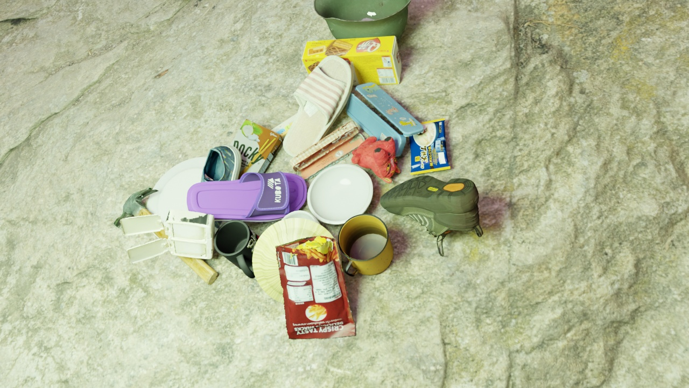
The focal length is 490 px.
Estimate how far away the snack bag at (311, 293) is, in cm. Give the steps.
Edges: (307, 237), (321, 338)
Physical span across the view ≈ 19.8 cm
Span in pixels = √((321 − 307)² + (338 − 237)²) = 102 px
Distance from the camera = focal length × physical span / span in pixels = 490 × 19.8 / 102 = 95.1 cm
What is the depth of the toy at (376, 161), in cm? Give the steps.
Edges: (351, 160), (396, 160)
Physical span across the view ≈ 10.3 cm
Span in pixels = 396 − 351 = 45 px
Distance from the camera = focal length × physical span / span in pixels = 490 × 10.3 / 45 = 112.2 cm
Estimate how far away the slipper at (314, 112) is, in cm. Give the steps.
Edges: (348, 63), (283, 149)
Physical span across the view ≈ 25.6 cm
Span in pixels = √((348 − 283)² + (149 − 63)²) = 108 px
Distance from the camera = focal length × physical span / span in pixels = 490 × 25.6 / 108 = 116.1 cm
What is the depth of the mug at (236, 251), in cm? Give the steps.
Edges: (245, 223), (246, 275)
Physical span across the view ≈ 11.2 cm
Span in pixels = √((246 − 245)² + (275 − 223)²) = 52 px
Distance from the camera = focal length × physical span / span in pixels = 490 × 11.2 / 52 = 105.5 cm
